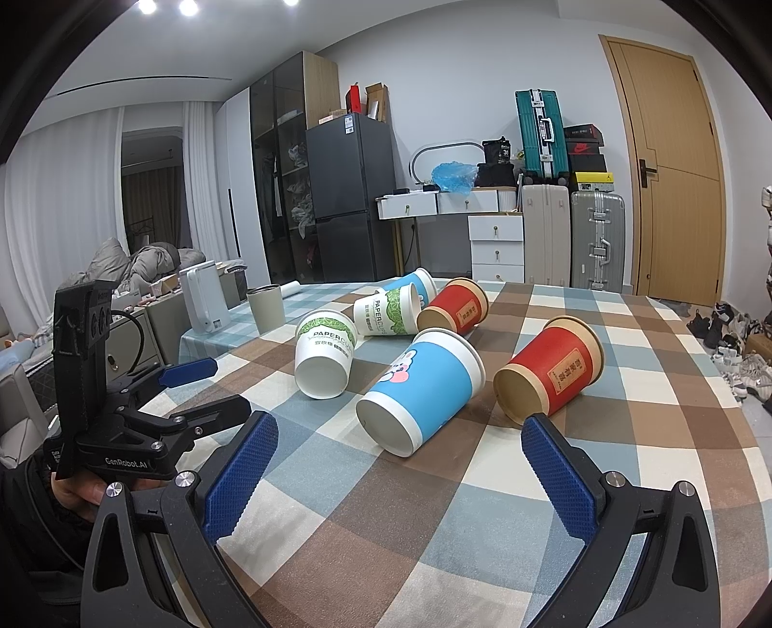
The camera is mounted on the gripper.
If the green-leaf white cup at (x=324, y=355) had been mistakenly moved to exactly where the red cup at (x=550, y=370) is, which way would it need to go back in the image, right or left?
left

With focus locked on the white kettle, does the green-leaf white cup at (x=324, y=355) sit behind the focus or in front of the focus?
in front of the focus

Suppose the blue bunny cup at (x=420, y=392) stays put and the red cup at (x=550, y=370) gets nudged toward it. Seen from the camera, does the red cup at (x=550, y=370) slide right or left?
left

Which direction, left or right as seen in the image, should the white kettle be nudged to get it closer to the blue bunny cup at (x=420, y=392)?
right

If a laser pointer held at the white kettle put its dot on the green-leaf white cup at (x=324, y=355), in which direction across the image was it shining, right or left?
right

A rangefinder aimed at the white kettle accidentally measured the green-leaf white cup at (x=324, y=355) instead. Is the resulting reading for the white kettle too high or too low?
too low

